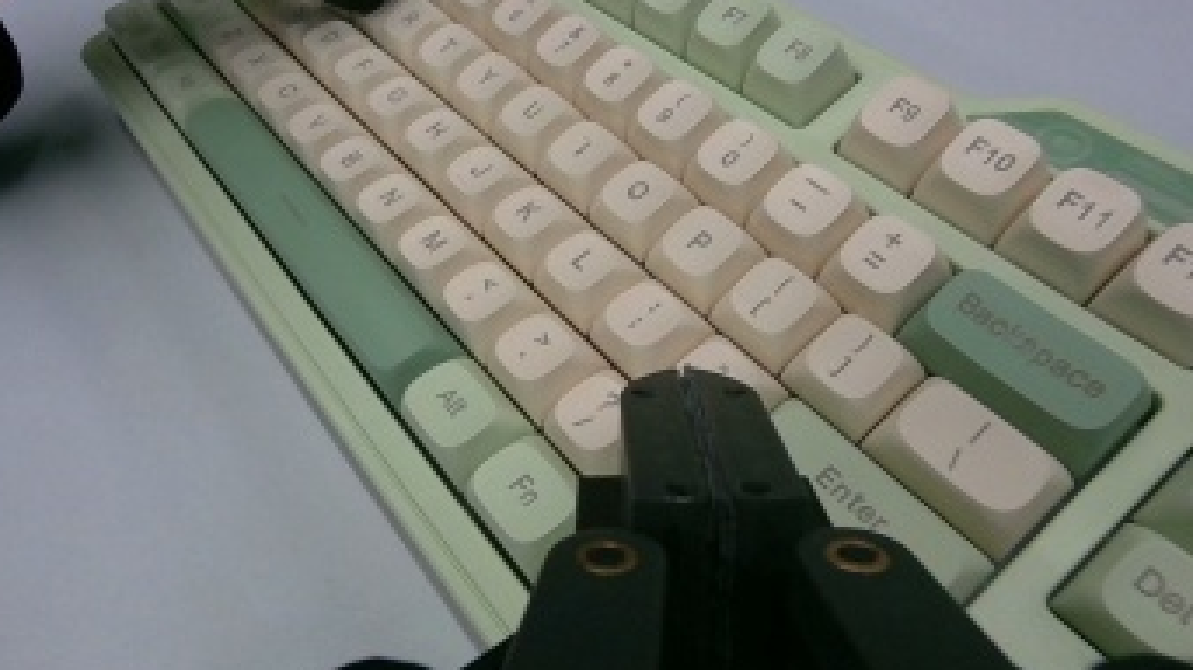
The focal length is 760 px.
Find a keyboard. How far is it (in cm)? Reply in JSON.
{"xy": [570, 179], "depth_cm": 16.3}
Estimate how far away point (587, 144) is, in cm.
16.5
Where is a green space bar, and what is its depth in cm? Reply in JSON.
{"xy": [388, 329], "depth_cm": 15.3}
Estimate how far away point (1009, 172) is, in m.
0.134
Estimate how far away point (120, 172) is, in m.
0.240
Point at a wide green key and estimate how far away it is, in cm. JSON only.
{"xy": [1065, 392], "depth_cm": 11.6}
